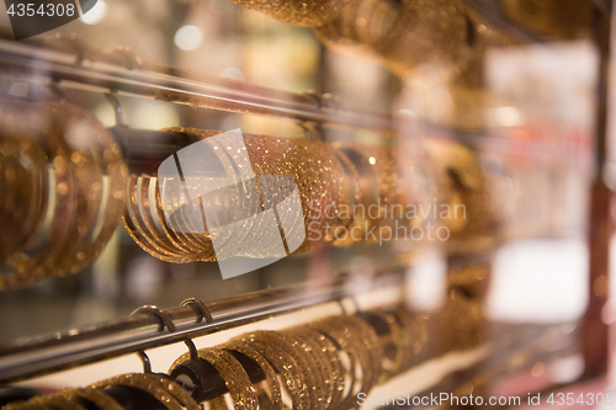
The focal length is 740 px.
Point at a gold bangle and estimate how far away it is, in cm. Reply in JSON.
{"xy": [351, 352], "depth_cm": 44.5}
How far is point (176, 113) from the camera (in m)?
0.407
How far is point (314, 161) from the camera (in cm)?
40.7
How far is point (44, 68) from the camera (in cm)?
32.1
